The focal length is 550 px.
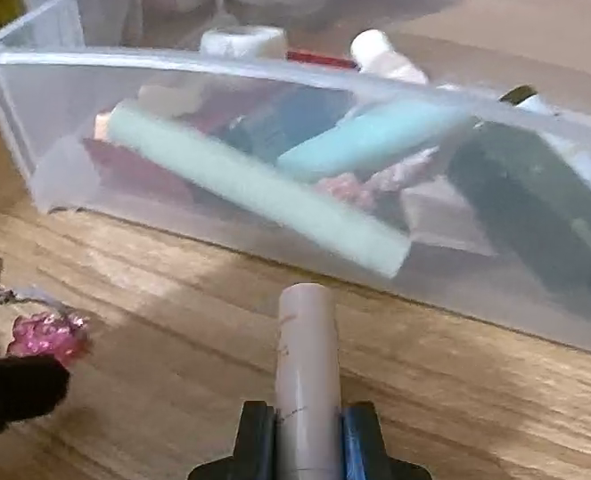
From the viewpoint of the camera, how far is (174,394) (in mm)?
151

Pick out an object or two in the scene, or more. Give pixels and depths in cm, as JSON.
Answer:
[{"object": "white lip-gloss tube", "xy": [305, 380], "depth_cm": 12.1}, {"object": "charm", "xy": [49, 336], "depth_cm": 16.6}]

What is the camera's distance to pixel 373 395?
0.483ft

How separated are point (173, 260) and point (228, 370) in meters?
0.052

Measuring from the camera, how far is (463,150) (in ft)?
0.398

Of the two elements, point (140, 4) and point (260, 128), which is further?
point (140, 4)

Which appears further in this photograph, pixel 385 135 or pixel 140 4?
pixel 140 4

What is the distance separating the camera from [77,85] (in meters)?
0.158

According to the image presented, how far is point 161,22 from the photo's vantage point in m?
0.251

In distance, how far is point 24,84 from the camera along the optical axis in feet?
0.545

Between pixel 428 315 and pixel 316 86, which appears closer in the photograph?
pixel 316 86

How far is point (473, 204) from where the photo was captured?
0.432 ft

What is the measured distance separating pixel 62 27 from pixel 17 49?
0.040 m

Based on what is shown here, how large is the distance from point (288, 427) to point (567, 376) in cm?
8.8

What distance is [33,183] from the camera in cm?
20.6

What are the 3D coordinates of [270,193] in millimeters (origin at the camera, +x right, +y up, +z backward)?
(-7, 14, -162)

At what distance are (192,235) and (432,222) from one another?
90mm

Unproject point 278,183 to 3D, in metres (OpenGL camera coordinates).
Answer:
(-0.005, 0.016, -0.157)
